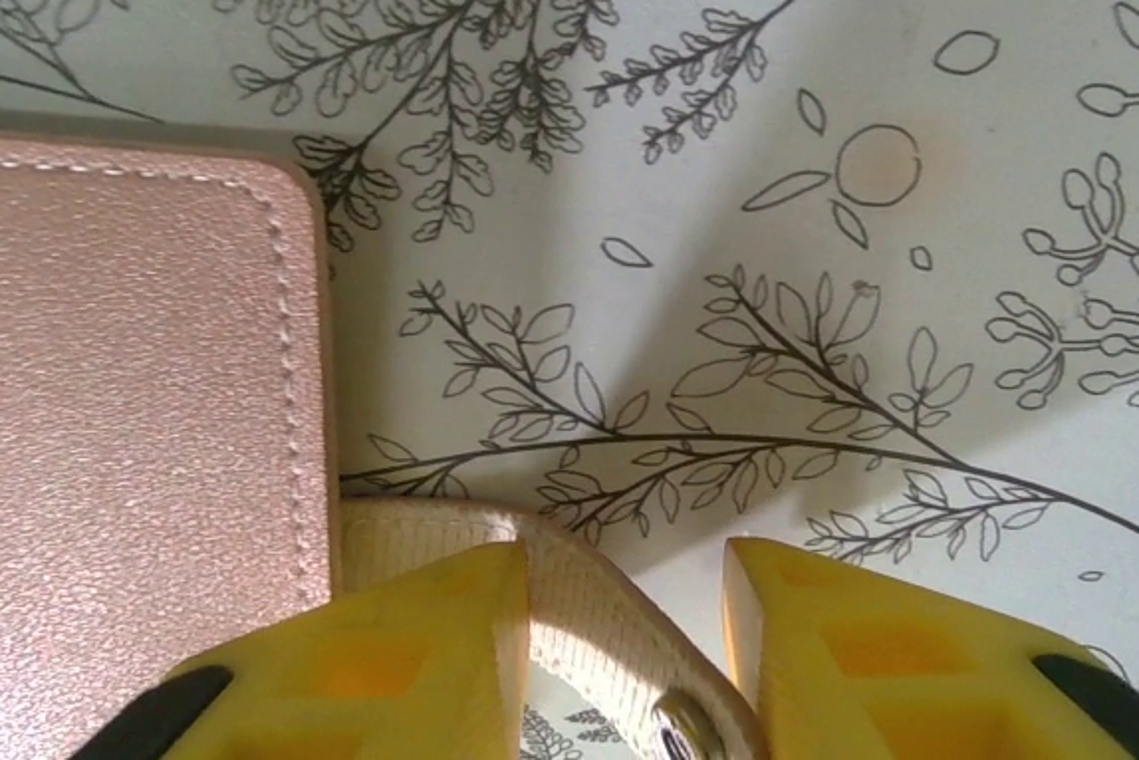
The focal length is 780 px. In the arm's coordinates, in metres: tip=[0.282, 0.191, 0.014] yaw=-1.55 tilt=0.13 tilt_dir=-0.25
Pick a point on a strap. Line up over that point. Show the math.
Strap: pixel (604, 639)
Spot straight below the gripper: (630, 578)
Gap right in the picture ≈ -0.003 m
Gap up in the picture ≈ -0.004 m
Picture right, in the arm's axes = (cos(yaw), sin(yaw)) = (cos(-1.55), sin(-1.55)) = (0.021, -1.000)
Picture up, in the arm's axes = (-sin(yaw), cos(yaw)) = (1.000, 0.021)
Move = gap right × picture right + gap up × picture up = -0.003 × (0.021, -1.000) + (-0.004) × (1.000, 0.021) = (-0.004, 0.003) m
Goal = tip + move = (0.282, 0.191) + (-0.004, 0.003) = (0.278, 0.194) m
Distance to move = √((-0.004)² + 0.003²) = 0.005 m
Lined up already (within 0.02 m)? 0.005 < 0.02, so yes
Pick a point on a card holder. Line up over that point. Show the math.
Card holder: pixel (159, 501)
Spot straight below the gripper: (630, 578)
Gap right in the picture ≈ -0.053 m
Gap up in the picture ≈ 0.014 m
Picture right, in the arm's axes = (cos(yaw), sin(yaw)) = (cos(-1.55), sin(-1.55)) = (0.021, -1.000)
Picture up, in the arm's axes = (-sin(yaw), cos(yaw)) = (1.000, 0.021)
Move = gap right × picture right + gap up × picture up = -0.053 × (0.021, -1.000) + 0.014 × (1.000, 0.021) = (0.013, 0.053) m
Goal = tip + move = (0.282, 0.191) + (0.013, 0.053) = (0.295, 0.244) m
Distance to move = √(0.013² + 0.053²) = 0.055 m
Lined up already (within 0.02 m)? 0.055 ≥ 0.02, so no
